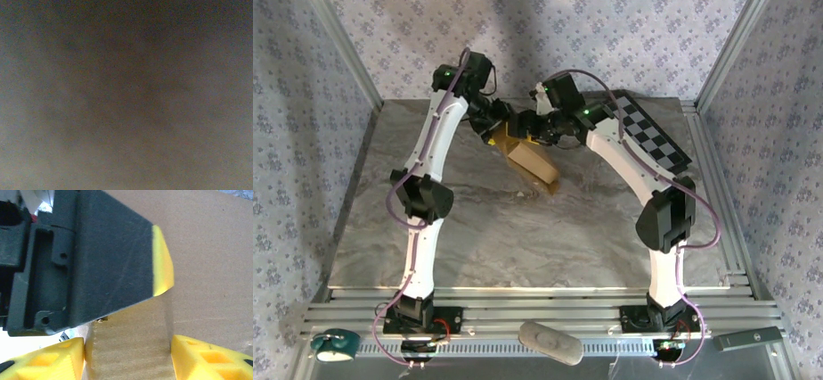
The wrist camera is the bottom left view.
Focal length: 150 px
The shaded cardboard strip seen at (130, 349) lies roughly 0.5 centimeters from the fingertips.
